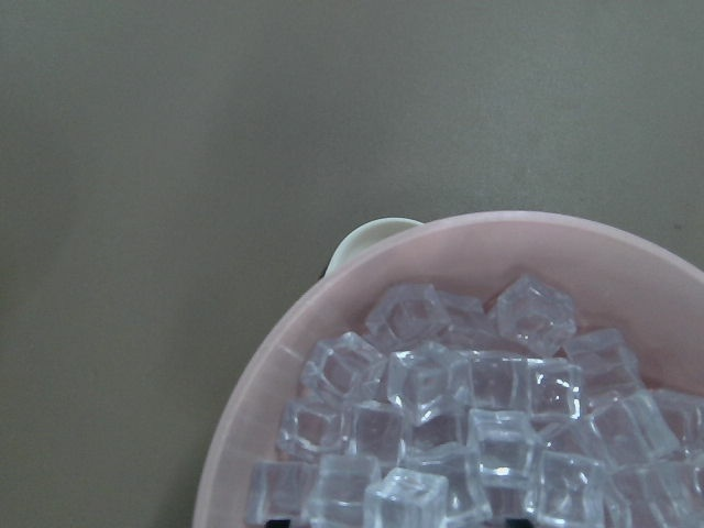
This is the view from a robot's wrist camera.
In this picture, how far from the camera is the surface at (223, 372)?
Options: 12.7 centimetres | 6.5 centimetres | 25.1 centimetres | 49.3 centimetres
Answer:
25.1 centimetres
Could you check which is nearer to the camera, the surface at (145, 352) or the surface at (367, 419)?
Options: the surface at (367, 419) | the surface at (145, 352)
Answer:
the surface at (367, 419)
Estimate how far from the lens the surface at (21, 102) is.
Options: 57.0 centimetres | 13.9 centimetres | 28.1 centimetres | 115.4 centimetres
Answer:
28.1 centimetres
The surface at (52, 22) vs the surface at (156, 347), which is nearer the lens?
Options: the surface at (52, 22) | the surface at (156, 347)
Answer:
the surface at (156, 347)
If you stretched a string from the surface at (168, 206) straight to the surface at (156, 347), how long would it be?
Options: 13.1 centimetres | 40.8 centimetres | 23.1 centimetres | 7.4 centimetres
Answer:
7.4 centimetres
